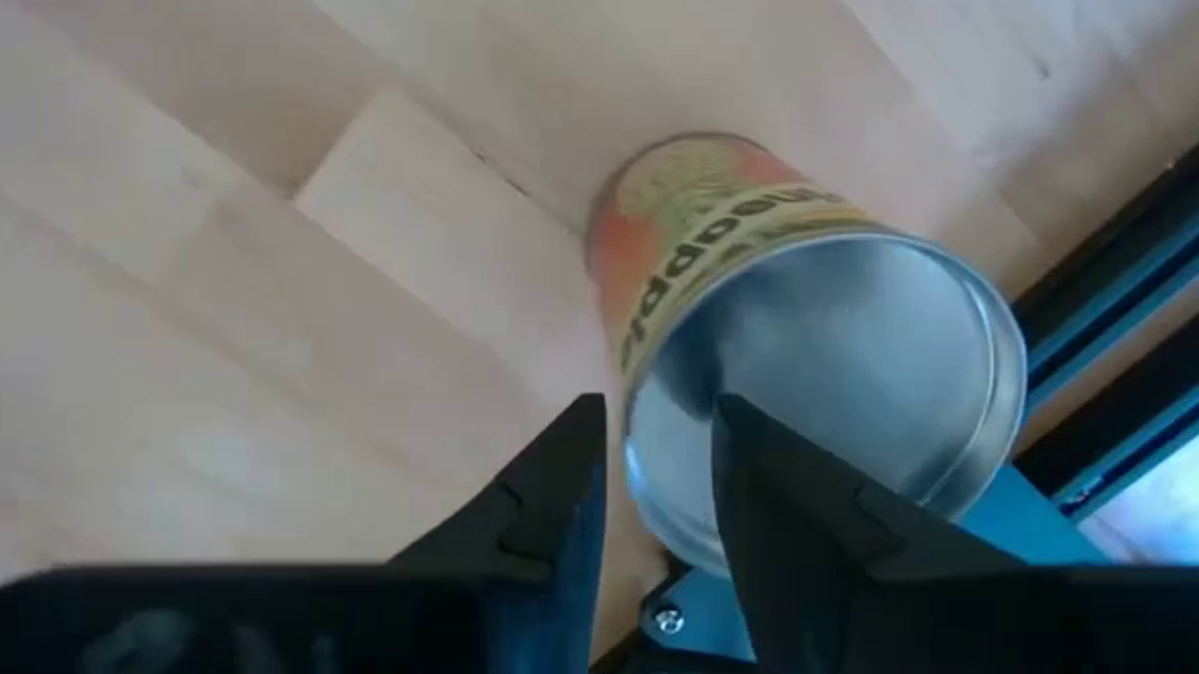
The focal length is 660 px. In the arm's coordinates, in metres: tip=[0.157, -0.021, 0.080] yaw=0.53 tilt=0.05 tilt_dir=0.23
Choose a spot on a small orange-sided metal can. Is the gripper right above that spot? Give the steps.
Small orange-sided metal can: at (809, 377)
Going straight down, the gripper lands at: (660, 408)
Gap right in the image ≈ 0.028 m
Gap up in the image ≈ 0.002 m
Image right, in the arm's axes = (cos(yaw), sin(yaw)) = (cos(0.53), sin(0.53)) = (0.863, 0.506)
Image up, in the arm's axes = (-sin(yaw), cos(yaw)) = (-0.506, 0.863)
Move = gap right · image right + gap up · image up = 0.028 · (0.863, 0.506) + 0.002 · (-0.506, 0.863) = (0.023, 0.016) m
New position = tip + move = (0.157, -0.021) + (0.023, 0.016) = (0.180, -0.005) m
Distance to move = √(0.023² + 0.016²) = 0.028 m
Lined up (within 0.02 m)? 0.028 ≥ 0.02, so no
